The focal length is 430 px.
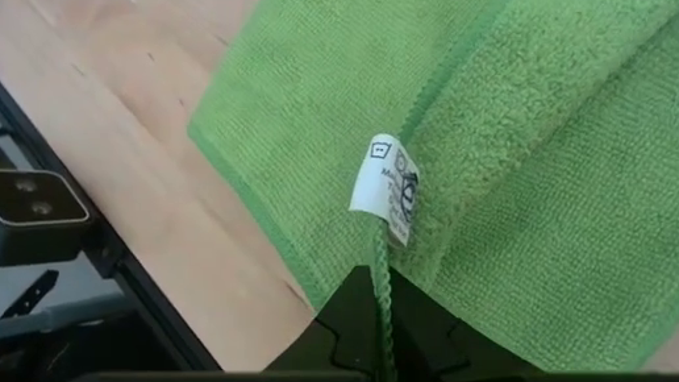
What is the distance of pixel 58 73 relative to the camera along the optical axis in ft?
0.855

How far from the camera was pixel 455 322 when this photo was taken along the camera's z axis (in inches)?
2.90

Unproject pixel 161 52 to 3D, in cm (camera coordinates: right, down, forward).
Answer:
(-9.3, -7.2, 22.5)

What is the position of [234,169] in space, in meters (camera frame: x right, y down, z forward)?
(-0.046, -0.009, 0.189)

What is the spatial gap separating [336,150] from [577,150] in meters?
0.086

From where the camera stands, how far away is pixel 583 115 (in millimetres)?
137

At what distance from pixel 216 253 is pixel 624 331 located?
0.165 metres

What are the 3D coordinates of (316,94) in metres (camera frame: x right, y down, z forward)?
(-0.010, -0.041, 0.183)

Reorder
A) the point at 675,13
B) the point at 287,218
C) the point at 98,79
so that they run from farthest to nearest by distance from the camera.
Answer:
the point at 98,79
the point at 287,218
the point at 675,13

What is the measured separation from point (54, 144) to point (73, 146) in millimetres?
18

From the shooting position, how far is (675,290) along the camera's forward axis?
0.125 meters

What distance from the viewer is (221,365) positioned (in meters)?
0.198

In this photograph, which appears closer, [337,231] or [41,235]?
[337,231]

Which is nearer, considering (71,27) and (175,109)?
(175,109)

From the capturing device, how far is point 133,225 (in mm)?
227

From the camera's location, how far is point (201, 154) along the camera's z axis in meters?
0.210

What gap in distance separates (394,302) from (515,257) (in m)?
0.077

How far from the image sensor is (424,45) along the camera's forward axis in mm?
165

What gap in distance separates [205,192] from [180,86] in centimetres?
5.7

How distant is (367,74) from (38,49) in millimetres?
225

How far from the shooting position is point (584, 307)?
0.438 ft

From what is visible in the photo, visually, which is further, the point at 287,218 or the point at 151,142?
the point at 151,142

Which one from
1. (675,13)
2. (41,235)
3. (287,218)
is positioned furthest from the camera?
(41,235)
